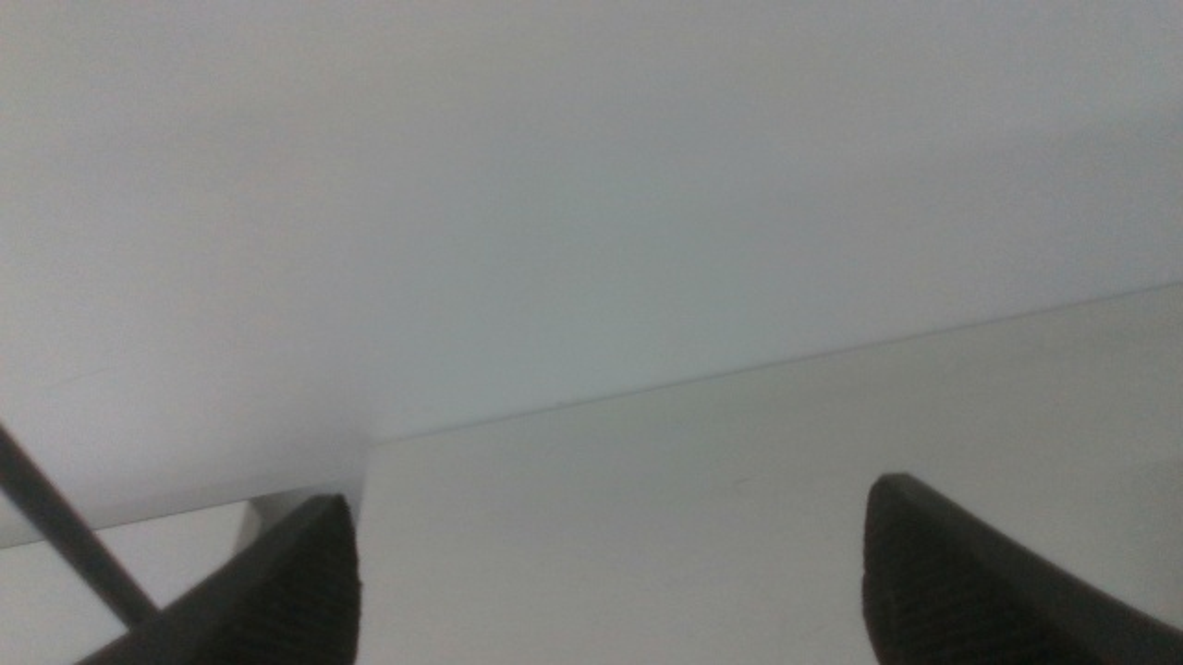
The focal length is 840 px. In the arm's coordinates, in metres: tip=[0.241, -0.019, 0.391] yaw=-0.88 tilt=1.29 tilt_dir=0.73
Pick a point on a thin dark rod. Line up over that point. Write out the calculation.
Thin dark rod: at (67, 536)
Spot straight below the gripper: below the image
Offset right in the image ≈ -0.296 m
Offset up in the image ≈ 0.197 m
Image right, in the arm's axes = (cos(yaw), sin(yaw)) = (cos(-0.88), sin(-0.88)) = (0.637, -0.771)
Image up, in the arm's axes = (-sin(yaw), cos(yaw)) = (0.771, 0.637)
Move = offset right * image right + offset up * image up = -0.296 * (0.637, -0.771) + 0.197 * (0.771, 0.637) = (-0.037, 0.354) m
New position = tip + move = (0.241, -0.019) + (-0.037, 0.354) = (0.204, 0.335) m
Distance to move = sqrt((-0.037)^2 + 0.354^2) = 0.356 m
Lined up before the move (within 0.02 m)? 0.356 >= 0.02, so no
